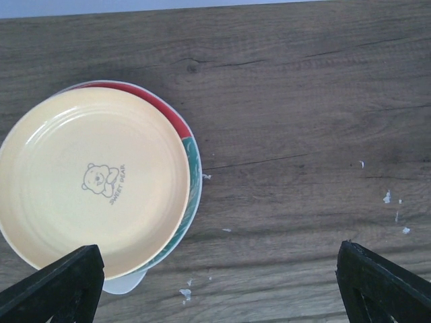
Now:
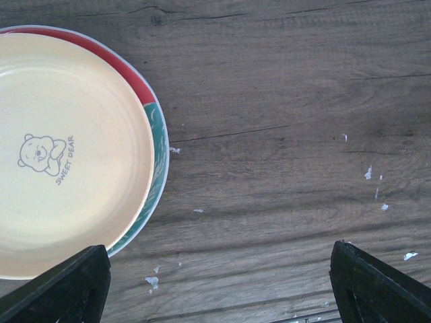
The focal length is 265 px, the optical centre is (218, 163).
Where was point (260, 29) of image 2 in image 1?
[279, 71]
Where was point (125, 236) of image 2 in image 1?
[164, 249]
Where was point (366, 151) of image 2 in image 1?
[383, 176]
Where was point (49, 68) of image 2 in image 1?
[109, 111]
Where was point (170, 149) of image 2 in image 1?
[203, 175]
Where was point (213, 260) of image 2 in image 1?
[240, 276]
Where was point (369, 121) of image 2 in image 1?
[385, 148]
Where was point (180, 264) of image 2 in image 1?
[210, 278]
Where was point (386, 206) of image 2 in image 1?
[408, 230]
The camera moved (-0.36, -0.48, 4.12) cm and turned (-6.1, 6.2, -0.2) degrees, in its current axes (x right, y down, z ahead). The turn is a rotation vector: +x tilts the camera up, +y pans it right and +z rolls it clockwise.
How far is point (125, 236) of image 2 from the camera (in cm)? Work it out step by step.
Same point in image 1: (164, 249)
Lens distortion: small
With the camera's turn undone = (164, 249) rotated by (6.1, -6.2, 0.2) degrees = (135, 220)
Shift in y = 220 - 236 = -16 px
Pixels from centre = 220 - 163 = 57 px
Depth = (focal length × move down - pixels from centre × move ahead) / shift = (265 × (-0.48) - 57 × 4.12) / (-16) = (-127.2 - 234.84) / (-16) = -362.04 / (-16) = 22.6 cm
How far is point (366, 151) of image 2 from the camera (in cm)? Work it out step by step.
Same point in image 1: (383, 176)
Lens distortion: small
With the camera's turn undone = (383, 176) rotated by (6.1, -6.2, 0.2) degrees = (346, 148)
Shift in x = 346 - 366 = -20 px
Pixels from centre = 346 - 218 = 128 px
Depth = (focal length × move right - pixels from centre × move ahead) / shift = (265 × (-0.36) - 128 × 4.12) / (-20) = (-95.4 - 527.36) / (-20) = -622.76 / (-20) = 31.1 cm
